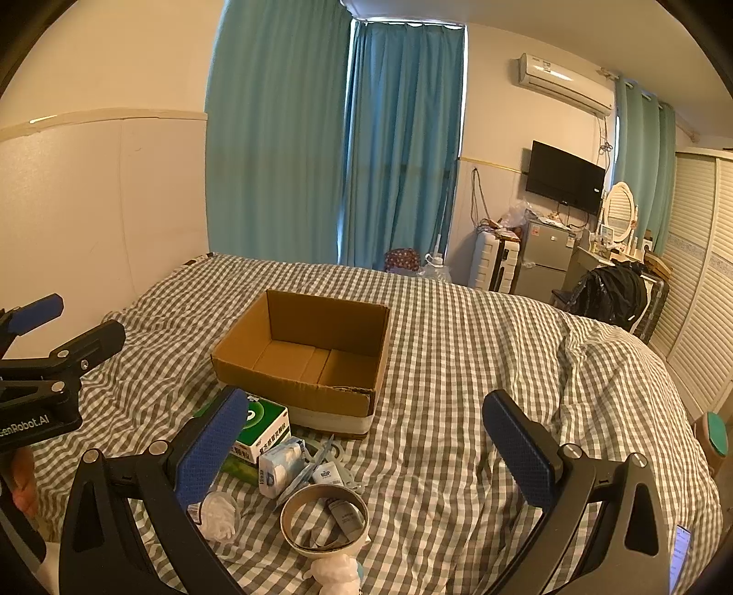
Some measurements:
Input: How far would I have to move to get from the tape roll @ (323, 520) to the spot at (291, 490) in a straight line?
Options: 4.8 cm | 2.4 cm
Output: 4.8 cm
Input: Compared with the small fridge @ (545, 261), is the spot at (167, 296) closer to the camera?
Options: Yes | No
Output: Yes
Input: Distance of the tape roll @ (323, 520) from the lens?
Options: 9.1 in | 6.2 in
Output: 9.1 in
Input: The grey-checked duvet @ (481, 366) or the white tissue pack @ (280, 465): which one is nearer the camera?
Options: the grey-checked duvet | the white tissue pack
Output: the white tissue pack
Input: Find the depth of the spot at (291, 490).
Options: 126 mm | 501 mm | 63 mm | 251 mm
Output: 251 mm
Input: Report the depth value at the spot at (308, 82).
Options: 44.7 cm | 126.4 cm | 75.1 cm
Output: 126.4 cm
